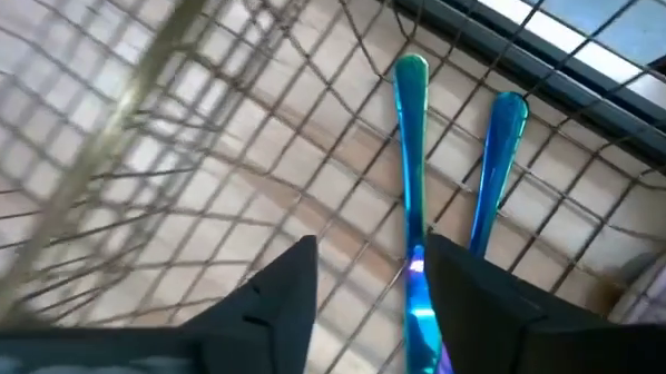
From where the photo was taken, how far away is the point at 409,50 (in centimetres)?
21.6

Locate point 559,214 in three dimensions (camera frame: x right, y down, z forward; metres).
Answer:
(0.129, 0.015, 0.200)

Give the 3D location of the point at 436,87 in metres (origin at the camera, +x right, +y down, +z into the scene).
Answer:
(0.062, -0.060, 0.213)

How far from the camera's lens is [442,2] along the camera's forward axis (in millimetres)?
196

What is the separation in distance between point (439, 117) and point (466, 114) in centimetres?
1.6

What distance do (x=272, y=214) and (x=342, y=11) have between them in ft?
0.437

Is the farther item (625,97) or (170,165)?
(170,165)

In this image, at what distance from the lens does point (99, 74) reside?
0.808 feet

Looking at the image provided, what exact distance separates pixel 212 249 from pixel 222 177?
0.046m

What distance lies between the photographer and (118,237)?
24.0 centimetres

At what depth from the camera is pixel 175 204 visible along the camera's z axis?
0.234m

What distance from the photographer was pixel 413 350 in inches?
8.16

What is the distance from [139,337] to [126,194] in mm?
237

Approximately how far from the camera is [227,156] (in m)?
0.230

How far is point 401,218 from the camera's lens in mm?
213

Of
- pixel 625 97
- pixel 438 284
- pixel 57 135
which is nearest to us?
pixel 438 284

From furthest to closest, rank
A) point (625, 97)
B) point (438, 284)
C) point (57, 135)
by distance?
1. point (57, 135)
2. point (625, 97)
3. point (438, 284)

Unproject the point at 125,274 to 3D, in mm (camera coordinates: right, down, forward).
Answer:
(-137, 58, 239)

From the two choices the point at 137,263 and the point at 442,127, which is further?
the point at 137,263

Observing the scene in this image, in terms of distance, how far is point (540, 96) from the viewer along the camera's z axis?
0.201 metres

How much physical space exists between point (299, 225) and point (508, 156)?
0.423ft

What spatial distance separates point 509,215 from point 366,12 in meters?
0.149

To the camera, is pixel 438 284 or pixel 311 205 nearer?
pixel 438 284
